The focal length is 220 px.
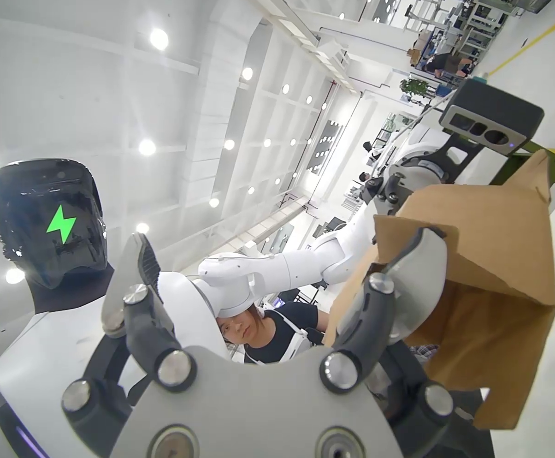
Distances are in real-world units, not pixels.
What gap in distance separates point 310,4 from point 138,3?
3.505 metres

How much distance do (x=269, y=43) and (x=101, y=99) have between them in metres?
3.352

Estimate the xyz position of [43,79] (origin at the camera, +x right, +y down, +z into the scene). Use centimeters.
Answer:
(-281.4, -179.0, 220.3)

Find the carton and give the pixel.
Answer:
[492,282]

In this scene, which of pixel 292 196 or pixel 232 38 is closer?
pixel 232 38

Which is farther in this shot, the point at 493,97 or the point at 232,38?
the point at 232,38

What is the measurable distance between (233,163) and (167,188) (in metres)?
1.541

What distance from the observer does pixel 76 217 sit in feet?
1.123

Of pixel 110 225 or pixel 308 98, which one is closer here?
pixel 110 225

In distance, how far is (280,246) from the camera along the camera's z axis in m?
6.878

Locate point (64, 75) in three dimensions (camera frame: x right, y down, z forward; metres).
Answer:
(-2.682, -1.924, 2.355)

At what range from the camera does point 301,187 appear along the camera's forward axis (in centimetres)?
718.1

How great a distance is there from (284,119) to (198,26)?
288.9cm

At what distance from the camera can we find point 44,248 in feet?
1.005

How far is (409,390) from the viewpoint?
0.243ft

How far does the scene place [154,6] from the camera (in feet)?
8.809

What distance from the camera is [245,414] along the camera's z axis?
2.01 inches

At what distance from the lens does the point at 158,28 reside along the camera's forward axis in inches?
113.35
